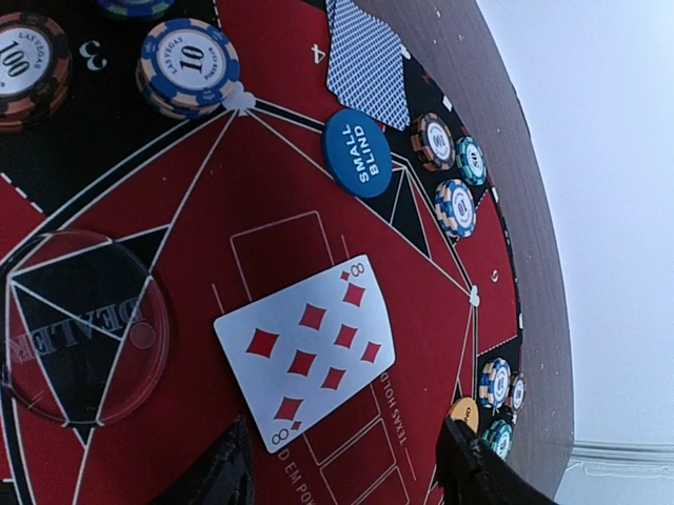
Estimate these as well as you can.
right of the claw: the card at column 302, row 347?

no

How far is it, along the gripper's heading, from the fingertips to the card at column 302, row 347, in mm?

53 mm

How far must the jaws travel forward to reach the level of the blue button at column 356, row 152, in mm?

120 mm

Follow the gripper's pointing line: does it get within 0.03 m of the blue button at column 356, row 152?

no

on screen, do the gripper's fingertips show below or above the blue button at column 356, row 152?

below

